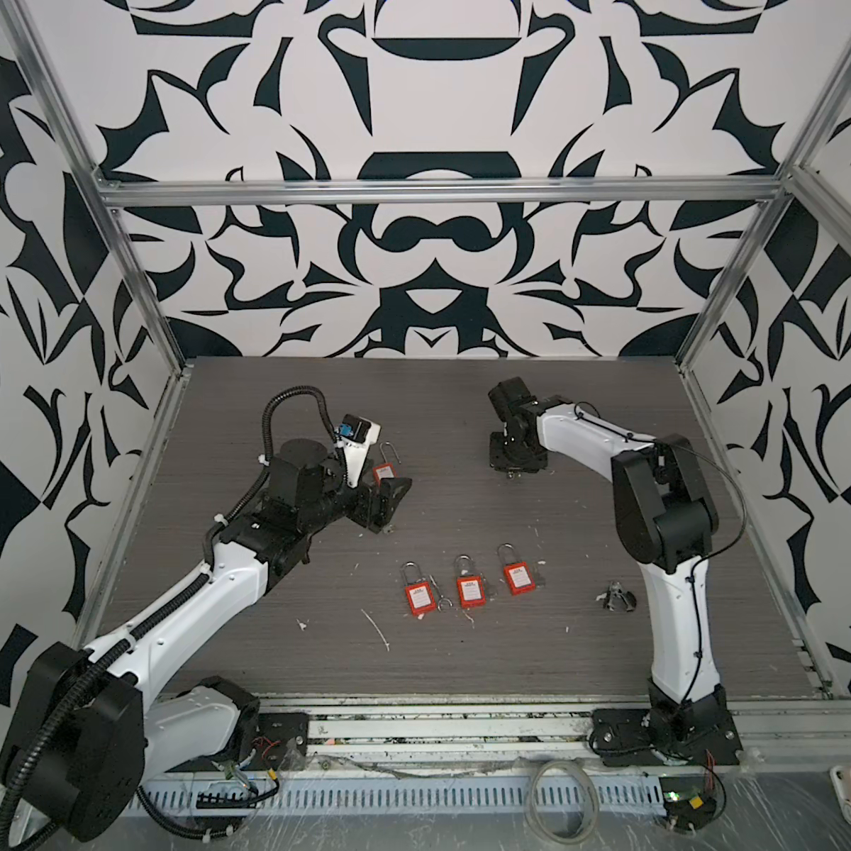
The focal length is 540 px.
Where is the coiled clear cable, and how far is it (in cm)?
(530, 794), 70.5 cm
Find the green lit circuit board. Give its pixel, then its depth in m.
(689, 800), 0.714 m
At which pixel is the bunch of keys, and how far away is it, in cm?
(629, 600), 86.8 cm
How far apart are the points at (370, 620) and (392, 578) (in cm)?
7.9
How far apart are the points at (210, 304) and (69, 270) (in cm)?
29.2
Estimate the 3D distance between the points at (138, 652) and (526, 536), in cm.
68.0
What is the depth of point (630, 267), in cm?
111.2
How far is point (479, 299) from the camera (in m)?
1.176
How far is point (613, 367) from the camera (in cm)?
129.6
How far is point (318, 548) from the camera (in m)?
0.747
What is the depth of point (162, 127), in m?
0.890
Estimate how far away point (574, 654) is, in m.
0.846
